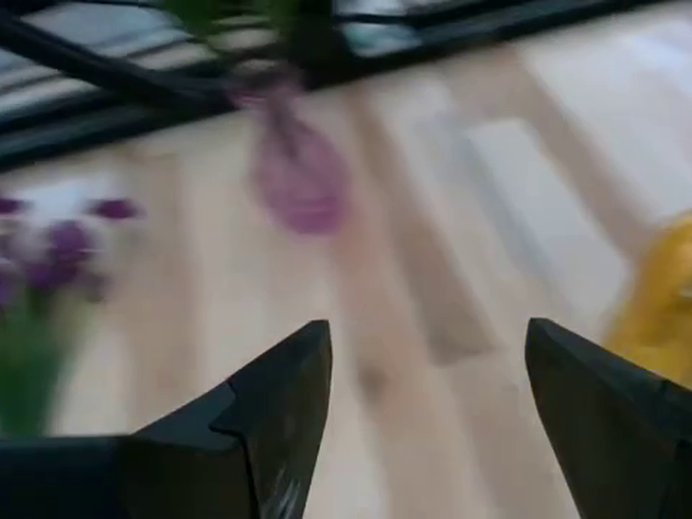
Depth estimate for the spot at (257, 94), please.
253 millimeters.
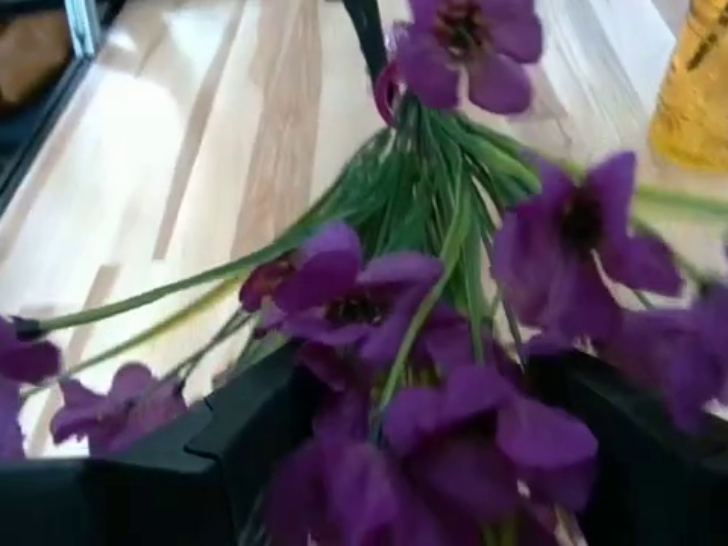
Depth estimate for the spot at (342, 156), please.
346 millimeters.
